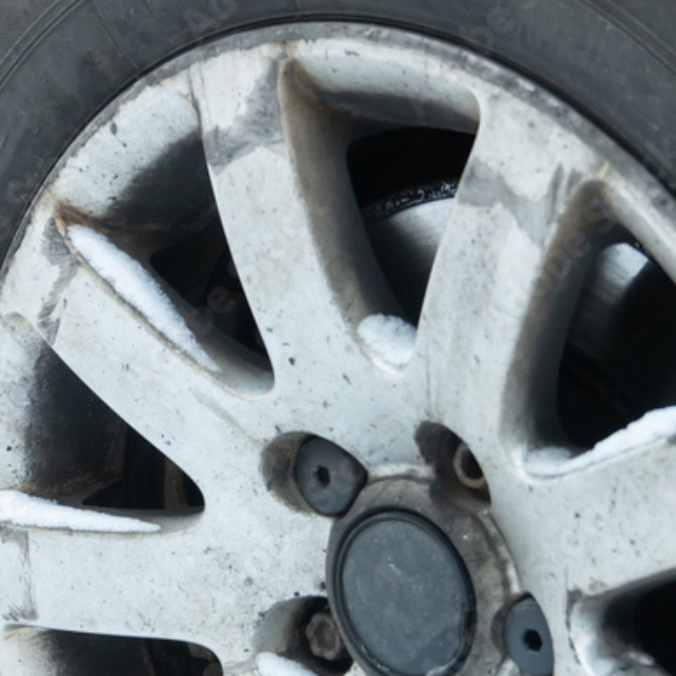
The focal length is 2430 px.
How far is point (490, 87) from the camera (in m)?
0.834
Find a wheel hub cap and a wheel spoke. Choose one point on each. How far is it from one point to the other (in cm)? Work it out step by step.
Wheel hub cap: at (402, 598), depth ≈ 90.4 cm
Wheel spoke: at (301, 251), depth ≈ 89.2 cm
Offset across the image ≈ 13.3 cm
Depth offset = 90.4 − 89.2 = 1.2 cm
Distance = √(offset across the image² + depth offset²) = √(13.3² + 1.2²) = 13.4 cm
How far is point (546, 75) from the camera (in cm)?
82.0
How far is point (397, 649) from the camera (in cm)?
91.1
